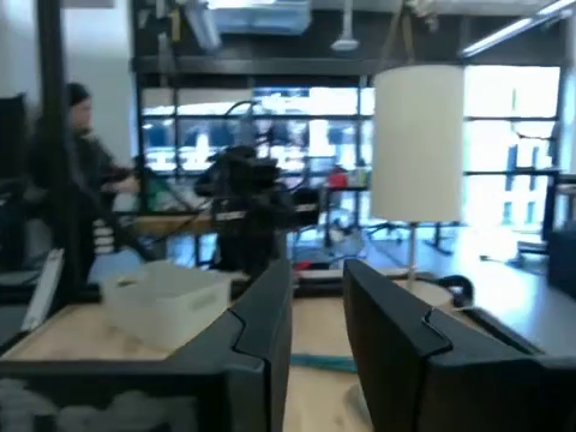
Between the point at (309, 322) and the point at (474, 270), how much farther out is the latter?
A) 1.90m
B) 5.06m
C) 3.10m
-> C)
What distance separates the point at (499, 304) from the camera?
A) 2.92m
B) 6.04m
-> A)
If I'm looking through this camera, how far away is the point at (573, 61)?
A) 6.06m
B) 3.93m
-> B)
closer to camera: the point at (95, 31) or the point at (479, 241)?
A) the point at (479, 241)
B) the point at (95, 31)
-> B)
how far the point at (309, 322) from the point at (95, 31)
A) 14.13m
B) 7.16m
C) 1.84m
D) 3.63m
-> D)
